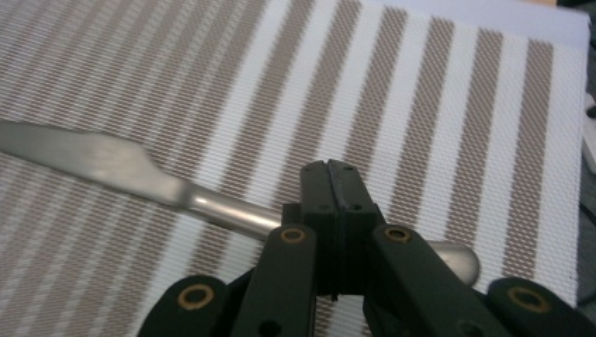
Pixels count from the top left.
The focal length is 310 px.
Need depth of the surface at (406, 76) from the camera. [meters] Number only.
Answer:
0.136
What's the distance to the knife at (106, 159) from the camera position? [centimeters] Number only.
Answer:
12.8
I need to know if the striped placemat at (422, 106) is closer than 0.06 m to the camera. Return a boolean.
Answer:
False
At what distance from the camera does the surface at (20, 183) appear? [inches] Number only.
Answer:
5.0
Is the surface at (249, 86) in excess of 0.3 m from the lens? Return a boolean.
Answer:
False
